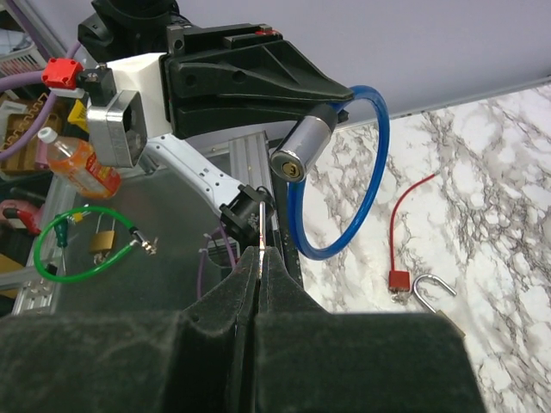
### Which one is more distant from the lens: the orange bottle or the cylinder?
The orange bottle.

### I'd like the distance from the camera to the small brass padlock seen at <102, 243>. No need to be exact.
Around 29 in.

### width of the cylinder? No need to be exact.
Around 1 in.

